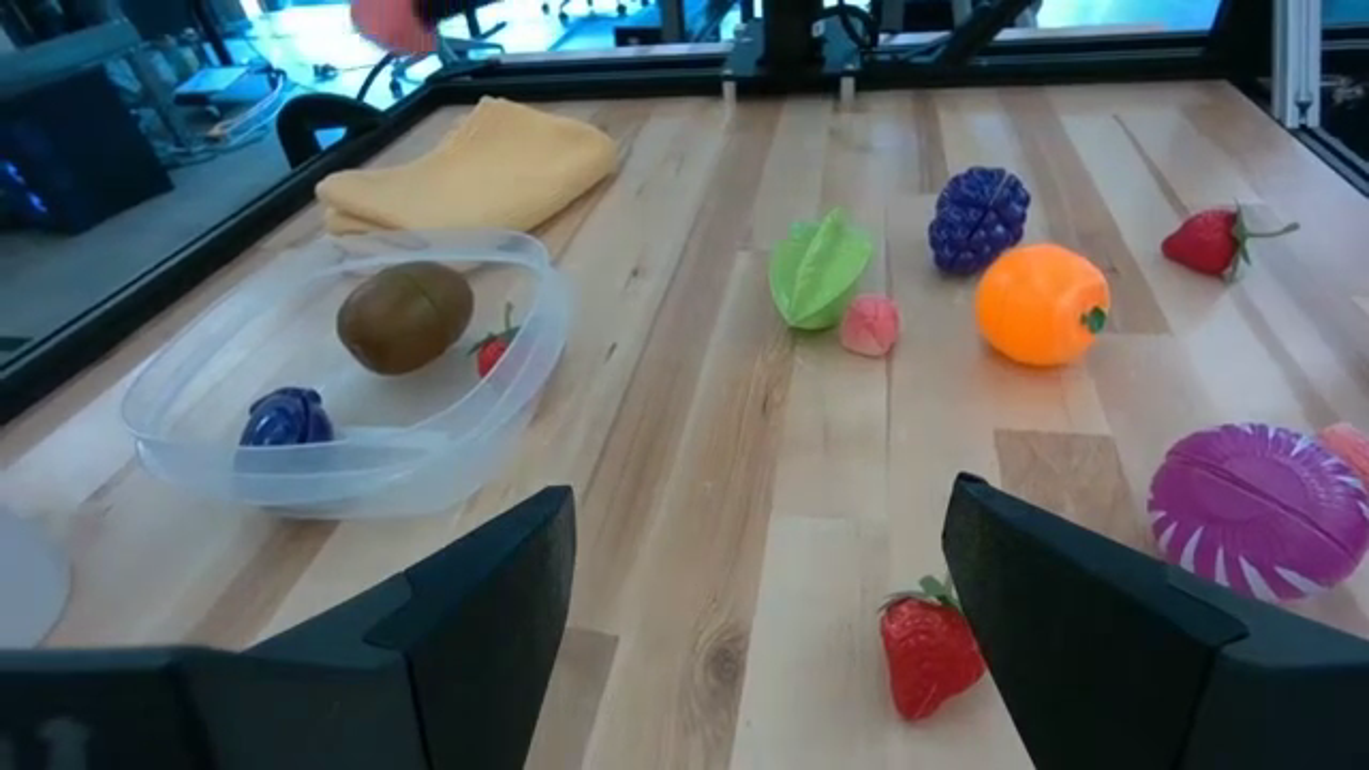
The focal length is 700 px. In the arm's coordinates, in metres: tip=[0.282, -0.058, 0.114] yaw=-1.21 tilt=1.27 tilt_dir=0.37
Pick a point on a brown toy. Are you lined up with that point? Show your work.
Brown toy: pixel (403, 315)
Where the gripper would land if it went straight down: below the image
Gap right in the image ≈ -0.148 m
Gap up in the image ≈ 0.201 m
Image right, in the arm's axes = (cos(yaw), sin(yaw)) = (cos(-1.21), sin(-1.21)) = (0.353, -0.936)
Image up, in the arm's axes = (-sin(yaw), cos(yaw)) = (0.936, 0.353)
Move = gap right × image right + gap up × image up = -0.148 × (0.353, -0.936) + 0.201 × (0.936, 0.353) = (0.136, 0.209) m
Target = tip + move = (0.282, -0.058) + (0.136, 0.209) = (0.418, 0.151) m
Distance to move = √(0.136² + 0.209²) = 0.249 m
Lined up (within 0.02 m)? 0.249 ≥ 0.02, so no
